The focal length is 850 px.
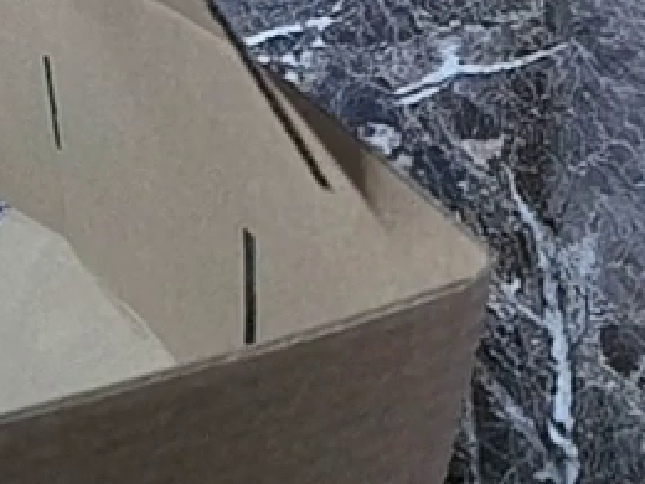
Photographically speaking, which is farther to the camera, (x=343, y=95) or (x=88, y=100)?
(x=343, y=95)

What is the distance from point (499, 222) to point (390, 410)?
176mm

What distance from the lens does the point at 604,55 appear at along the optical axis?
12.08 inches

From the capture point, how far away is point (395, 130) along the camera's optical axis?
0.991 ft

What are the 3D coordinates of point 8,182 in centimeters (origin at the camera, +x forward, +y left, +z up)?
(27.6, 10.6, 2.2)

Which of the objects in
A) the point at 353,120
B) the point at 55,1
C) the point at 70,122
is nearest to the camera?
the point at 55,1

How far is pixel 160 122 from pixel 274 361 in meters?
0.094

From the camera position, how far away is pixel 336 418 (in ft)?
0.342

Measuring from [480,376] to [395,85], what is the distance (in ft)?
0.388

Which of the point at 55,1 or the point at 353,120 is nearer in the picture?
the point at 55,1

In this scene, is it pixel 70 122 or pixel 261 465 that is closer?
pixel 261 465

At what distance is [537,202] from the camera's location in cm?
27.7

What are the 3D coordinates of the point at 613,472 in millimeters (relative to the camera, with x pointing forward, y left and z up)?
(225, -84, -63)

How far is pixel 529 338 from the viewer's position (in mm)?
251

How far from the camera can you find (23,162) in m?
0.263

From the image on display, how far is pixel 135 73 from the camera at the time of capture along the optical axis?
0.576 feet

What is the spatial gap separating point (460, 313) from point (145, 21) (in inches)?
3.58

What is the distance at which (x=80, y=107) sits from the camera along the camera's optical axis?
21.2cm

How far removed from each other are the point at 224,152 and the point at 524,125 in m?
0.168

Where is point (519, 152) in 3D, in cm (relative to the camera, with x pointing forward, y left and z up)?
(28.9, -6.8, 3.1)

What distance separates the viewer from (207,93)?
0.149 meters

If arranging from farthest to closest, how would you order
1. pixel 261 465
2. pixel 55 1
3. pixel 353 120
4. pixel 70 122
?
pixel 353 120 → pixel 70 122 → pixel 55 1 → pixel 261 465

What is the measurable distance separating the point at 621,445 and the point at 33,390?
17.7 centimetres
